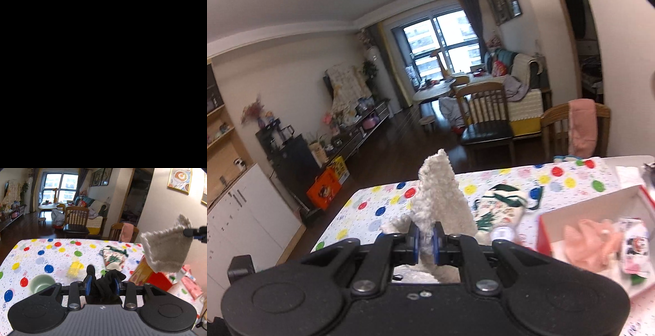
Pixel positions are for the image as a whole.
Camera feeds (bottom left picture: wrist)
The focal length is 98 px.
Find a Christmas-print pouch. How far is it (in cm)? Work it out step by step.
Location: (114, 258)
Endpoints: (102, 256), (124, 261)
Apparent size = sqrt((124 - 102)^2 + (261 - 256)^2) = 23 px
Real size: about 11.9 cm
Distance from the camera = focal length * real size / apparent size = 98 * 11.9 / 23 = 50.7 cm
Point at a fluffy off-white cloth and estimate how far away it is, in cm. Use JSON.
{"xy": [167, 250], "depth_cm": 18.8}
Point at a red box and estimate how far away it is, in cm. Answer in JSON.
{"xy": [159, 281], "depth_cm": 35.8}
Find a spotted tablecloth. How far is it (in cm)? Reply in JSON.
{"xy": [38, 248], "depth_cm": 45.4}
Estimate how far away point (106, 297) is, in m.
0.13
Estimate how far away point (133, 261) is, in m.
0.57
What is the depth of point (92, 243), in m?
0.63
